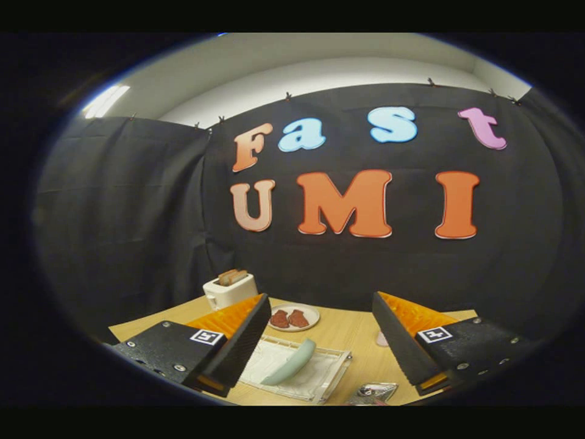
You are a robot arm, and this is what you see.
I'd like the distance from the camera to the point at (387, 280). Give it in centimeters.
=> ~58.9 centimeters.
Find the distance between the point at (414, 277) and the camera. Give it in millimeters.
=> ~544 millimeters.
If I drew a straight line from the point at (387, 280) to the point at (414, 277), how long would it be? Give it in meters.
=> ~0.093 meters.
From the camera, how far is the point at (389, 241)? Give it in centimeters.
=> ~58.0 centimeters.
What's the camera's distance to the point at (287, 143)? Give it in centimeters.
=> ~74.9 centimeters.
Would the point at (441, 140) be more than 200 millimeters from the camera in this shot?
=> Yes.
